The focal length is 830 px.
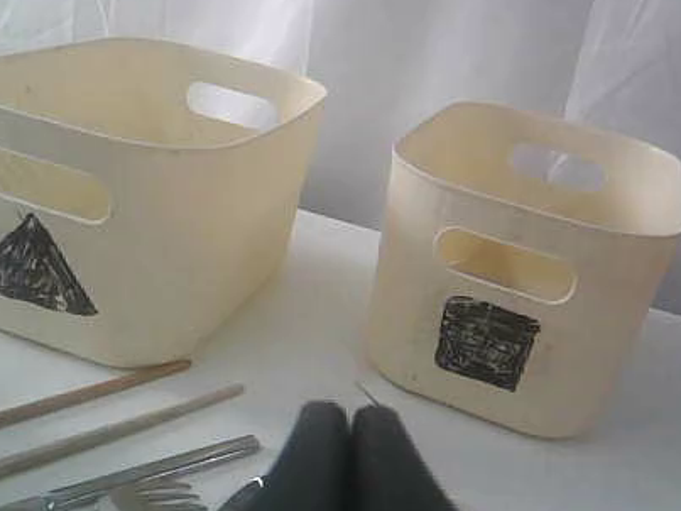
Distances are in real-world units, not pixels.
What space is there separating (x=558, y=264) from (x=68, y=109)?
0.38 metres

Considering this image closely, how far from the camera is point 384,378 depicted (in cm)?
56.9

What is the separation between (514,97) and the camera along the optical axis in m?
0.78

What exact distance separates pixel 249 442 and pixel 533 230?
200 mm

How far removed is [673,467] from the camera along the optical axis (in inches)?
21.09

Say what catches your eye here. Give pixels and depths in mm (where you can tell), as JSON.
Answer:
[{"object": "square-marked bin", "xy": [529, 264]}, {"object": "triangle-marked bin", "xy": [122, 197], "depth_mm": 453}]

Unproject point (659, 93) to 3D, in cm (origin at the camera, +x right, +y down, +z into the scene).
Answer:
(28.4, -14.4, 74.0)

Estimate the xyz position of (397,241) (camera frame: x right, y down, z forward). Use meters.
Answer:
(0.036, -0.009, 0.518)

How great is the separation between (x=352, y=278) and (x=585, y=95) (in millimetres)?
275

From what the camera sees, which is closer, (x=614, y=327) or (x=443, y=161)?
(x=614, y=327)

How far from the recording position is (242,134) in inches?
28.34

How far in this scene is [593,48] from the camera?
0.74 meters

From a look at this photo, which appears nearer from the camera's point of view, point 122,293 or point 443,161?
point 122,293

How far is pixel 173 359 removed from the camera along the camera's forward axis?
1.767ft

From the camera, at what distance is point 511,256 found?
1.742 ft

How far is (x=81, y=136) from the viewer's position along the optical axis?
1.441 ft
